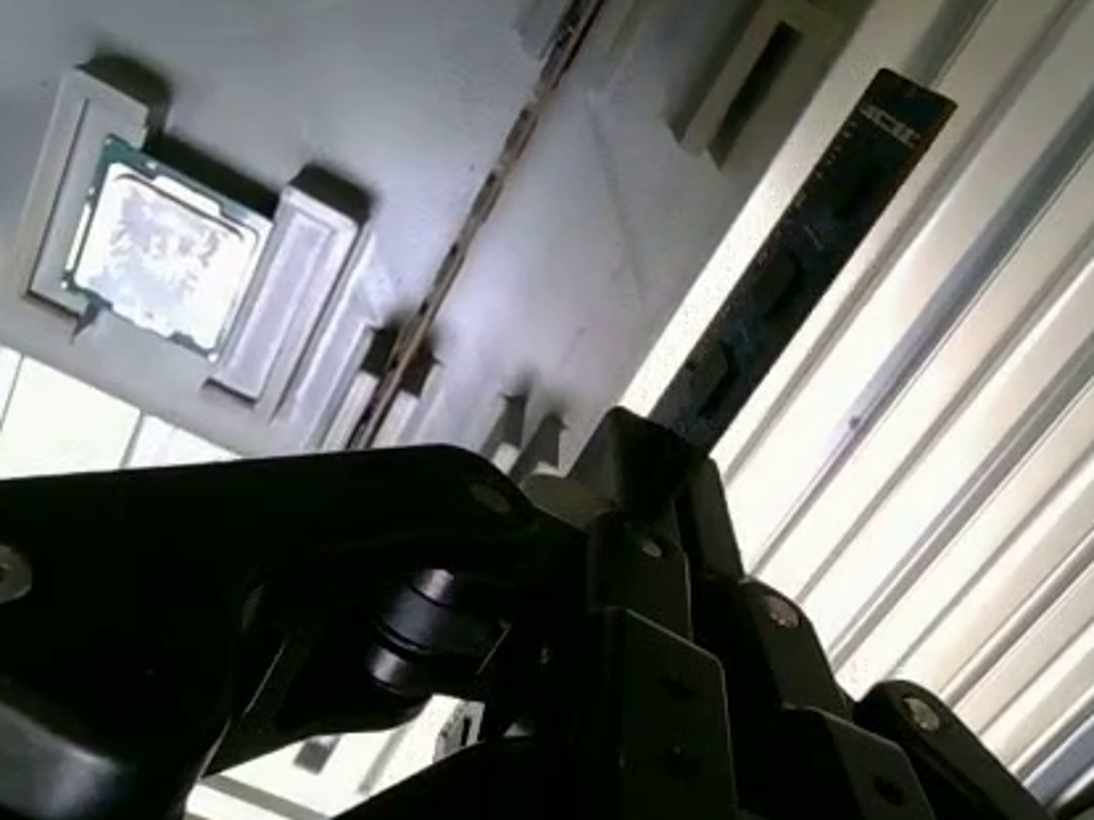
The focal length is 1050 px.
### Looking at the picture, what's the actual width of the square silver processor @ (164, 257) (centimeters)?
3.7 centimeters.

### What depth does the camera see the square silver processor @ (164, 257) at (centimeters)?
22.8 centimeters.

